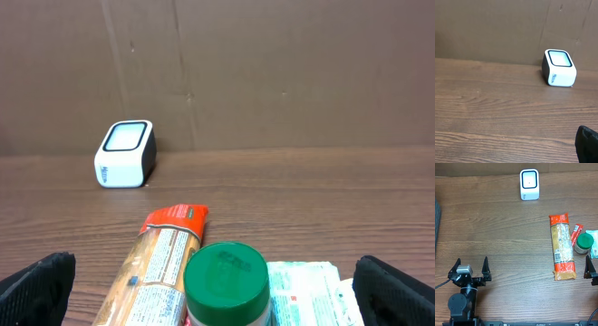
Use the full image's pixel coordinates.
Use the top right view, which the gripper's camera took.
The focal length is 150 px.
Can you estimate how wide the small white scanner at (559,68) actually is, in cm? 10.9
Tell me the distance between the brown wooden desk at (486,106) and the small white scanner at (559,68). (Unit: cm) 26.6
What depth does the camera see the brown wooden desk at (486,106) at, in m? 0.370
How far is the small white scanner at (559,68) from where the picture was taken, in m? 0.467
